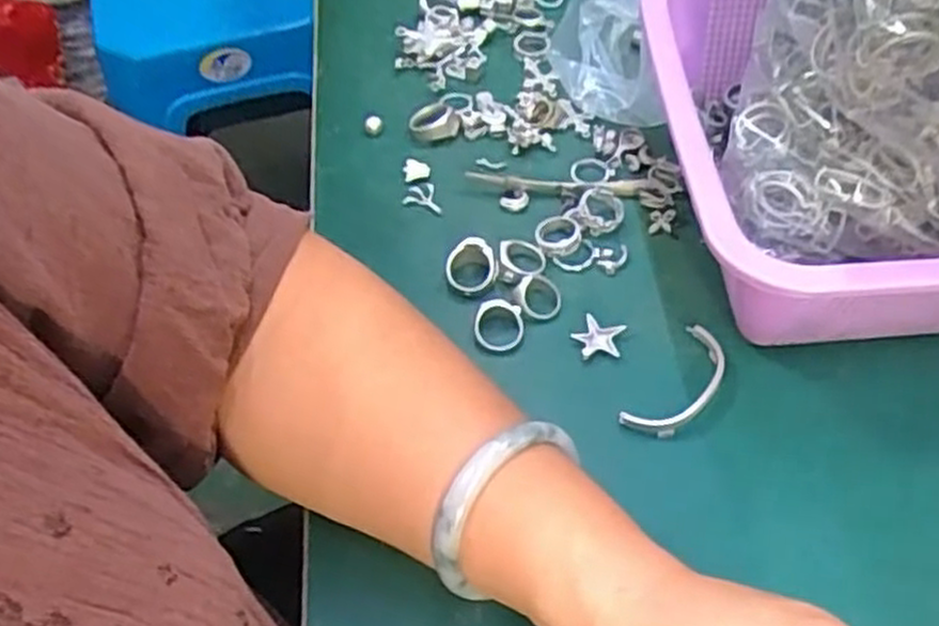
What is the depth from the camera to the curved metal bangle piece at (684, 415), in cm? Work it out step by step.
Edges: (711, 332), (633, 431)
Real size parallel to the image plane ≈ 5.7 cm
Apparent size = √((711 - 633)² + (431 - 332)²) = 126 px
Focal length ≈ 820 px
Depth = focal length · real size / apparent size = 820 · 5.7 / 126 = 37.1 cm
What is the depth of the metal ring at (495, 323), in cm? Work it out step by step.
Edges: (499, 297), (499, 356)
Real size parallel to the image plane ≈ 2.8 cm
Apparent size = 356 - 297 = 59 px
Depth = focal length · real size / apparent size = 820 · 2.8 / 59 = 38.9 cm
